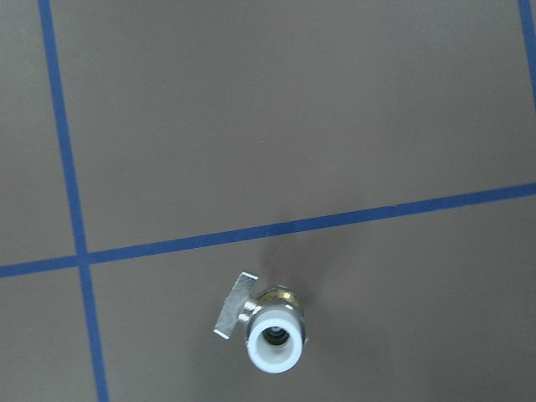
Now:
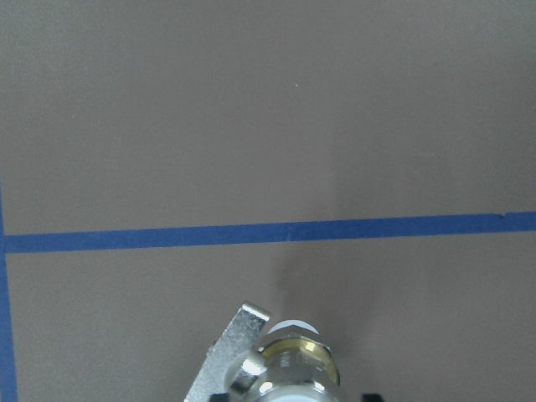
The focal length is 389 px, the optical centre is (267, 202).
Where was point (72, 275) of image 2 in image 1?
[133, 273]
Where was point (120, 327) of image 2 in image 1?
[167, 303]
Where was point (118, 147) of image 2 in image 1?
[155, 190]
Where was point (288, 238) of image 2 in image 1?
[267, 234]
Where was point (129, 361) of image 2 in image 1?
[175, 324]
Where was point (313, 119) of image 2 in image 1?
[274, 160]
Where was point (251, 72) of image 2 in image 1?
[233, 135]
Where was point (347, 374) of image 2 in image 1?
[313, 316]
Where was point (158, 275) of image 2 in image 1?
[188, 266]
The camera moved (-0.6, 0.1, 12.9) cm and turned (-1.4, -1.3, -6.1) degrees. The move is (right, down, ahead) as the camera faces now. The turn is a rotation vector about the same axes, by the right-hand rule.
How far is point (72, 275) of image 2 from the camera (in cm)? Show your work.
Same point in image 1: (133, 273)
Lens distortion: small
Corrected for the turn = (133, 273) rotated by (1.4, 1.3, 6.1) degrees = (137, 249)
Disparity in x = 137 - 72 = 65 px
Pixels from centre = 137 - 267 = -130 px
Depth = (focal length * move right - pixels from centre * move ahead) / disparity = (389 * (-0.6) - (-130) * 12.9) / 65 = (-233.4 - (-1677)) / 65 = 1443.6 / 65 = 22.2 cm
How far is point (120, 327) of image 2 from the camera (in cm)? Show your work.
Same point in image 1: (167, 303)
Lens distortion: small
Corrected for the turn = (167, 303) rotated by (1.4, 1.3, 6.1) degrees = (167, 282)
Disparity in x = 167 - 120 = 47 px
Pixels from centre = 167 - 267 = -100 px
Depth = (focal length * move right - pixels from centre * move ahead) / disparity = (389 * (-0.6) - (-100) * 12.9) / 47 = (-233.4 - (-1290)) / 47 = 1056.6 / 47 = 22.5 cm
